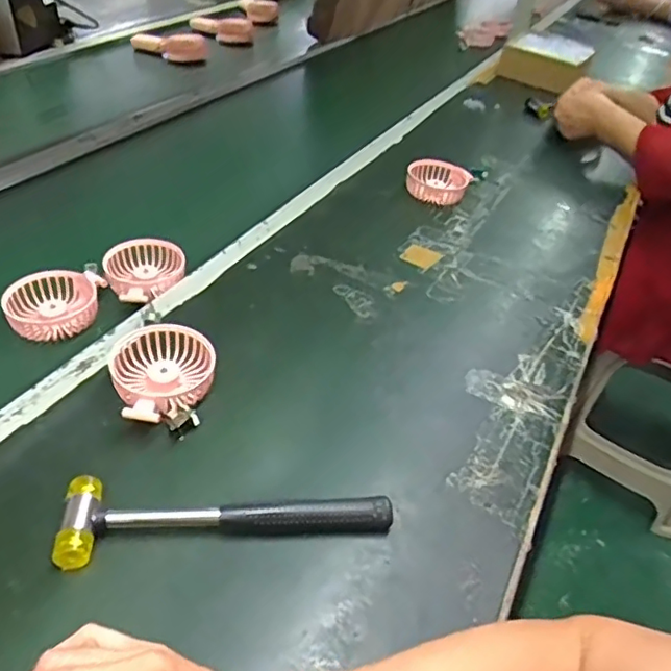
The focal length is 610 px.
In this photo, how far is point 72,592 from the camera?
405 mm

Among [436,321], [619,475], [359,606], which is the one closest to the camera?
[359,606]

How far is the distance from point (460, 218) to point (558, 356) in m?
0.294

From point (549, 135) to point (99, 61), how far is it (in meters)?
0.989

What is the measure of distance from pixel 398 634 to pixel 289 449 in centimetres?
16.9

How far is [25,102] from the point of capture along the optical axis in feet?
4.181

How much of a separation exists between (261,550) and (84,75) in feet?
4.229

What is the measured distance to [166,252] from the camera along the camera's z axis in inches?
28.13

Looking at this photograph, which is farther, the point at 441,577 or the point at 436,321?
the point at 436,321

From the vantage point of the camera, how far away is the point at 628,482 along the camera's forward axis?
4.257ft

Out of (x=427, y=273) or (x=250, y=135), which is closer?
(x=427, y=273)

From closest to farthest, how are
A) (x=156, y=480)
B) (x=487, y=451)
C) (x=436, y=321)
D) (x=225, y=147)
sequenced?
(x=156, y=480) → (x=487, y=451) → (x=436, y=321) → (x=225, y=147)

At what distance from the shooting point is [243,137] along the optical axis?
47.36 inches

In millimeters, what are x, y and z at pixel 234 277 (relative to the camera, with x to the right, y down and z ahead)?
(-116, -67, 698)

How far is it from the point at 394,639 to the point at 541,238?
2.006ft

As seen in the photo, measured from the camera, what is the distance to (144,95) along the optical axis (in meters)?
1.401

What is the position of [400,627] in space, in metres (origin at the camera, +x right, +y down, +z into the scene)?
(0.045, 0.202, 0.420)

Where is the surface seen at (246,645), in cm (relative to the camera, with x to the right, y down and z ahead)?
(-5.9, 20.4, 39.9)

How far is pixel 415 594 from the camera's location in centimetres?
43.8

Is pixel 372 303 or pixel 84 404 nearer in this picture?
pixel 84 404

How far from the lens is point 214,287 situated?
26.79 inches

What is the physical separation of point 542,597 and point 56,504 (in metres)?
0.989

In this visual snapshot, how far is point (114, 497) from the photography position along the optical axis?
463mm
